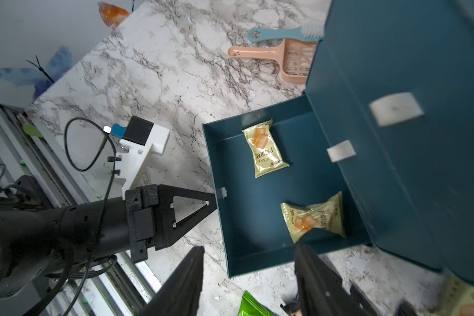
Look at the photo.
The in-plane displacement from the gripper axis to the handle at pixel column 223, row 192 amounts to 3.2 centimeters left and 6.2 centimeters down.
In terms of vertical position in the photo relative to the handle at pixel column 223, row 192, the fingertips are further down.
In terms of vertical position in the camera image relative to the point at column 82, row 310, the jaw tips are further up.
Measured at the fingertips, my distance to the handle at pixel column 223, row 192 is 15.3 centimeters.
